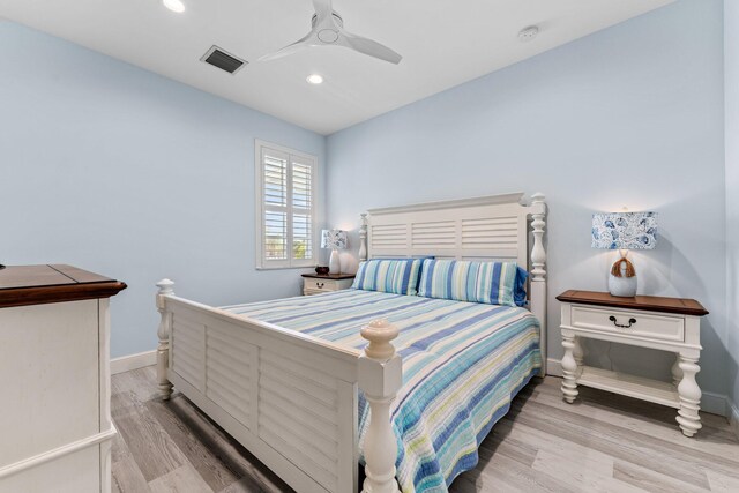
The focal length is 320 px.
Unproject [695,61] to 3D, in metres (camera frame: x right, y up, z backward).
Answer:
(2.23, 1.26, -2.17)

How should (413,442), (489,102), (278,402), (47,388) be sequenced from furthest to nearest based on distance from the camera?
(489,102) > (278,402) > (413,442) > (47,388)

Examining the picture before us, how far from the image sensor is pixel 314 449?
120cm

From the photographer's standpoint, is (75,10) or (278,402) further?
(75,10)

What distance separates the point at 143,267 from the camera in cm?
295

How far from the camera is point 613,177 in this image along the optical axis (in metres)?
2.46

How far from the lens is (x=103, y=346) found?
76 cm

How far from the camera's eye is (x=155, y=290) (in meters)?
3.01

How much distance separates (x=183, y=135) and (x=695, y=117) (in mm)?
4261

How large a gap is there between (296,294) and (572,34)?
3906mm

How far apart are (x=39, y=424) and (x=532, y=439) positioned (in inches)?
82.5

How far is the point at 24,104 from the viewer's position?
241 centimetres

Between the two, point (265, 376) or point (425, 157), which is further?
point (425, 157)

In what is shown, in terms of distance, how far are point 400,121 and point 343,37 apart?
183cm

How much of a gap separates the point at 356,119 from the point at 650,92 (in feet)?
9.59

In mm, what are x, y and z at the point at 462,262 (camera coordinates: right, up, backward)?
(834, -145, -2855)

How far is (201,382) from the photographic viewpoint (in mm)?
1900

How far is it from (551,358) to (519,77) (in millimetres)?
2516

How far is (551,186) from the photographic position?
2.75 meters

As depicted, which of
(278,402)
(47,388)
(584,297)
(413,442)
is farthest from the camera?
(584,297)

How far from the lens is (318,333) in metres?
1.69

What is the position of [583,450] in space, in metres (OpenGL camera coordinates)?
(1.14, -1.09, -1.69)

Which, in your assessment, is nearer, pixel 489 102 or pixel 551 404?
pixel 551 404
